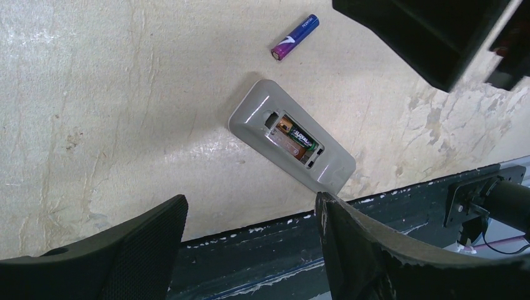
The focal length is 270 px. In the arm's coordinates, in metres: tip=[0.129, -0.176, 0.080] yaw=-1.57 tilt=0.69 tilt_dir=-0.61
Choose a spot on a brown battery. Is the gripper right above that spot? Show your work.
Brown battery: pixel (282, 140)
Spot straight below the gripper: (217, 158)
Error right in the image ~ 0.047 m
Error up in the image ~ 0.014 m
Image right, in the arm's axes = (cos(yaw), sin(yaw)) = (cos(-1.57), sin(-1.57)) = (0.001, -1.000)
Image up, in the arm's axes = (-sin(yaw), cos(yaw)) = (1.000, 0.001)
Move = error right * image right + error up * image up = 0.047 * (0.001, -1.000) + 0.014 * (1.000, 0.001) = (0.014, -0.047) m
Target = tip + move = (0.129, -0.176) + (0.014, -0.047) = (0.143, -0.223) m
Distance to move = sqrt(0.014**2 + (-0.047)**2) = 0.049 m
Lined up (within 0.02 m)? 0.049 >= 0.02, so no
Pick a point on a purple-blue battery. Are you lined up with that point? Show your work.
Purple-blue battery: pixel (306, 27)
Spot straight below the gripper: (217, 158)
Error right in the image ~ 0.069 m
Error up in the image ~ 0.098 m
Image right, in the arm's axes = (cos(yaw), sin(yaw)) = (cos(-1.57), sin(-1.57)) = (0.001, -1.000)
Image up, in the arm's axes = (-sin(yaw), cos(yaw)) = (1.000, 0.001)
Move = error right * image right + error up * image up = 0.069 * (0.001, -1.000) + 0.098 * (1.000, 0.001) = (0.098, -0.069) m
Target = tip + move = (0.129, -0.176) + (0.098, -0.069) = (0.227, -0.245) m
Distance to move = sqrt(0.098**2 + (-0.069)**2) = 0.120 m
Lined up (within 0.02 m)? 0.120 >= 0.02, so no
